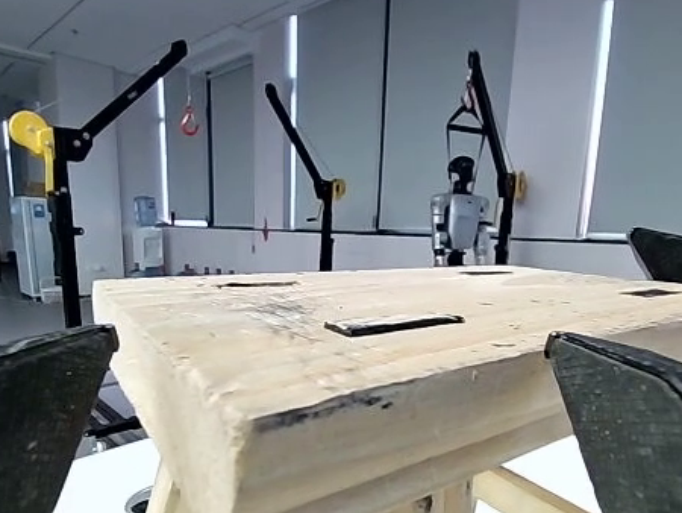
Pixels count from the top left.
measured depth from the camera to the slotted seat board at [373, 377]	8 centimetres.
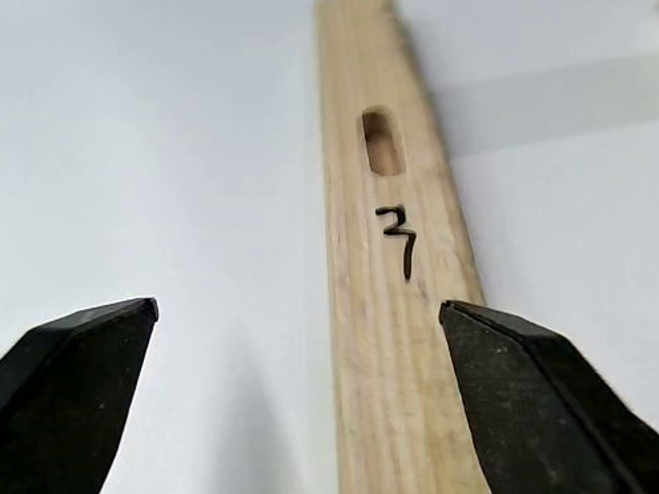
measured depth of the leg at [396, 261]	12 centimetres.
